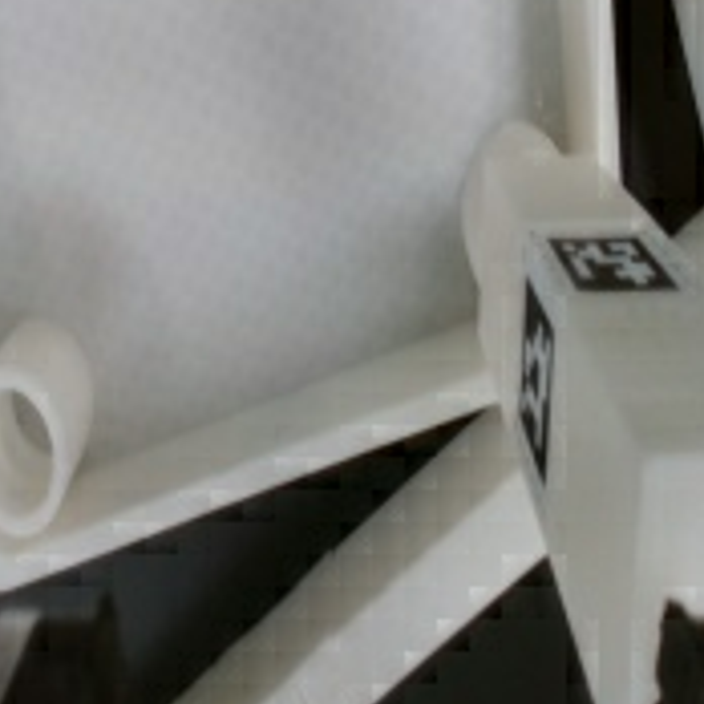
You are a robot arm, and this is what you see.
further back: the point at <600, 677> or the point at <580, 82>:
the point at <580, 82>
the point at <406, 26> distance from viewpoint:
8 in
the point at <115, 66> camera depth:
8 in
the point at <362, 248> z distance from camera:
8 in
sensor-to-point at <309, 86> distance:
8 in
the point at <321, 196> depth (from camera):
8 in
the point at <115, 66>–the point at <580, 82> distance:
6 in
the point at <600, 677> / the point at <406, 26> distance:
5 in
